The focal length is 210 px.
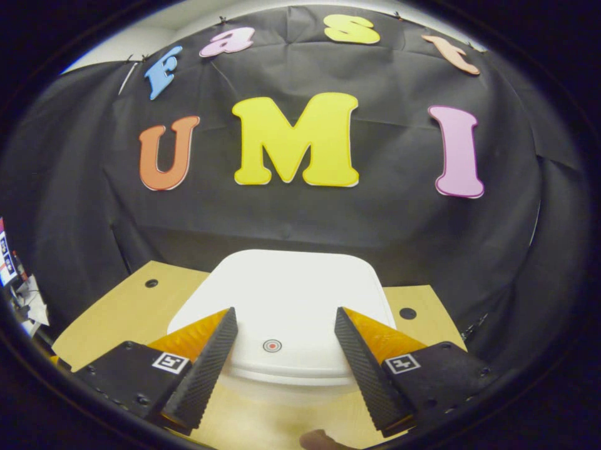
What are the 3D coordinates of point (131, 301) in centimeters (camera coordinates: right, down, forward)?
(-58.4, 29.8, 45.6)

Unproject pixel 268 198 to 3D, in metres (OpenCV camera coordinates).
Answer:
(-0.088, -0.085, 0.554)

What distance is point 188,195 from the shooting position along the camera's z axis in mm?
585

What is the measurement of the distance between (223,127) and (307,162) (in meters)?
0.286

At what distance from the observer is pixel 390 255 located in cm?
54.6

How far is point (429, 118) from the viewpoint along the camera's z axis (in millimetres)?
381

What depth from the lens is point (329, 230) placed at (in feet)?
1.811

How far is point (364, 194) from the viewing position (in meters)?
0.502

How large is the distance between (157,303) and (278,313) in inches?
22.03

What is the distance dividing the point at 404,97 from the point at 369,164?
26.5 centimetres

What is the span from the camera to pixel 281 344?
0.446 feet

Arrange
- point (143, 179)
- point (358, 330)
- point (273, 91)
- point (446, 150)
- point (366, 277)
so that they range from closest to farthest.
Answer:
point (358, 330) → point (366, 277) → point (446, 150) → point (273, 91) → point (143, 179)

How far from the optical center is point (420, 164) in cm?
43.2

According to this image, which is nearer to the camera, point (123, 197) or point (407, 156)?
point (407, 156)

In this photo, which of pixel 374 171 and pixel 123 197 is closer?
pixel 374 171

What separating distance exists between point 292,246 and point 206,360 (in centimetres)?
51.4

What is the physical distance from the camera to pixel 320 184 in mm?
516

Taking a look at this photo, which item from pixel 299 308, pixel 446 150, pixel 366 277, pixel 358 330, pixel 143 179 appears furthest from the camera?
pixel 143 179

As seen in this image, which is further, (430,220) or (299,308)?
(430,220)

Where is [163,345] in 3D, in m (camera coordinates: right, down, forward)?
(-0.078, 0.078, 0.074)

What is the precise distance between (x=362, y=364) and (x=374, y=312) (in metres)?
0.099

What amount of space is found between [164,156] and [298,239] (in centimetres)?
57.6

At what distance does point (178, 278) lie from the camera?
2.038 feet
